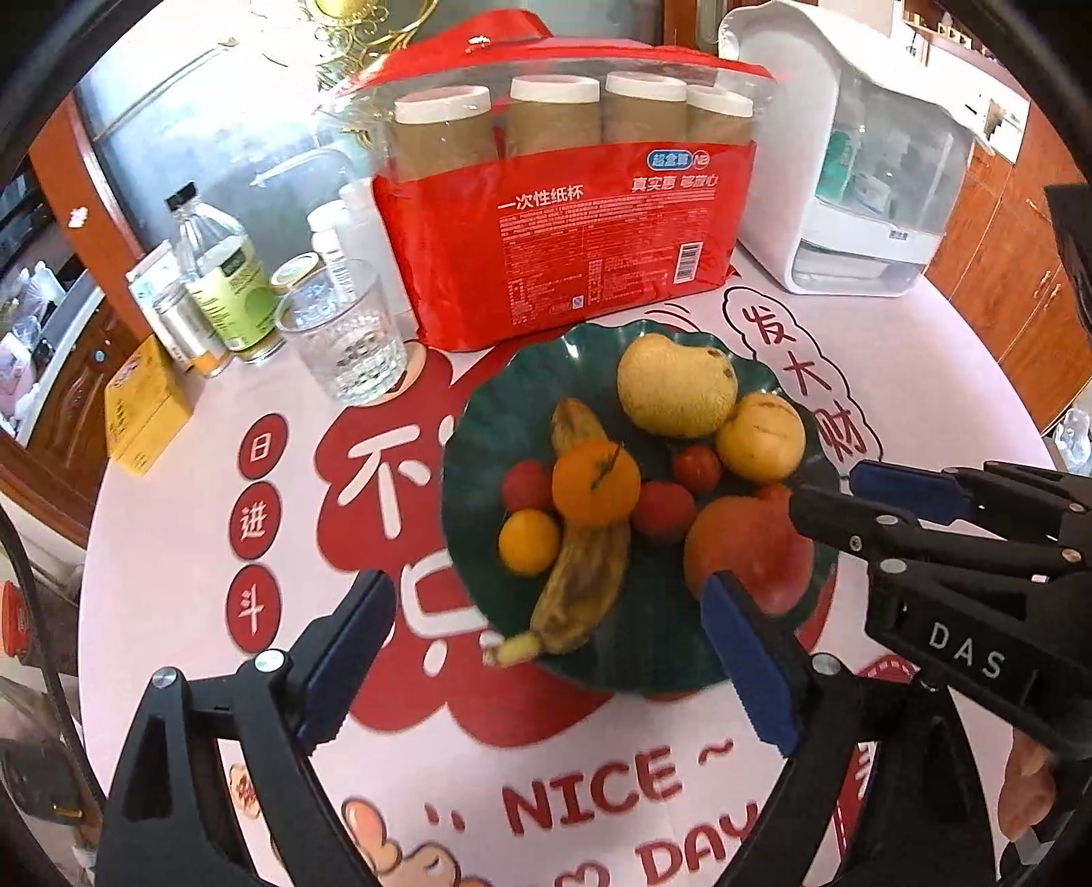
Operator: will need to grip the small orange at <597, 478>, how wide is it
[A] 0.4 inches
[B] 1.0 inches
[C] 1.5 inches
[D] 0.6 inches
Robot: C
Operator: How far is the dark green fruit plate at <650, 645> to the small orange at <597, 478>?
[A] 2.0 inches
[B] 3.7 inches
Robot: B
